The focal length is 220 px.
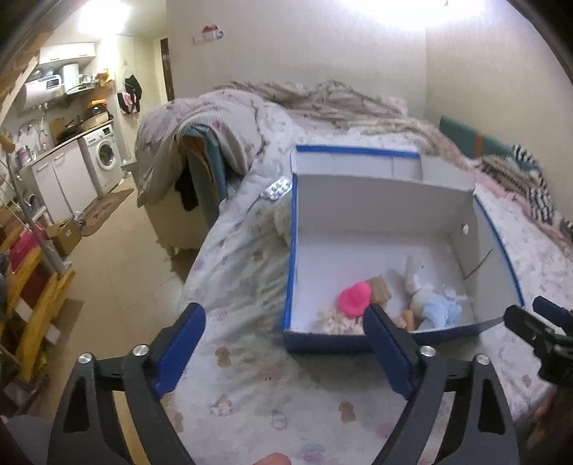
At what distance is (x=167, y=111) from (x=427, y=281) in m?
0.96

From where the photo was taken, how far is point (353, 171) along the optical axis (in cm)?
50.9

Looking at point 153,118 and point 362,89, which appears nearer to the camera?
point 153,118

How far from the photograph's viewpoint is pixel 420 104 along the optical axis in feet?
4.49

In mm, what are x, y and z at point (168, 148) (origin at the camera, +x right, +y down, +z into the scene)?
(-326, -270, 522)

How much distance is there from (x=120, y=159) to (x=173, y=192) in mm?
2393

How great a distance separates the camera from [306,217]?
0.38 meters

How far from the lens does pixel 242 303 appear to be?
1.092 ft

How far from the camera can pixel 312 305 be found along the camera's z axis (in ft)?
1.03

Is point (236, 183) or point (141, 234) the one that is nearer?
point (236, 183)

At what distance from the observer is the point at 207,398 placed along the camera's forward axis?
0.21 m

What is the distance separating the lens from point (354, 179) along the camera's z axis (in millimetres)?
307

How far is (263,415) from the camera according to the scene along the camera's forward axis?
0.20 metres

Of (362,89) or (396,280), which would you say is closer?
(396,280)

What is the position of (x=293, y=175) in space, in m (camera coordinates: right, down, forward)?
(0.014, -0.100, 0.314)

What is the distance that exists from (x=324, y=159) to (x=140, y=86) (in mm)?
3418

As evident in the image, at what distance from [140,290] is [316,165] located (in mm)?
1021

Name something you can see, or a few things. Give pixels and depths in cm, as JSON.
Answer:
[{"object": "light blue soft toy", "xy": [441, 311], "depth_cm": 23.3}, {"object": "pink rubber duck", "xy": [355, 299], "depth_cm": 28.5}, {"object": "blister pack", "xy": [276, 188], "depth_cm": 60.0}, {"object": "rumpled quilt", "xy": [322, 104], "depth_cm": 125.8}]
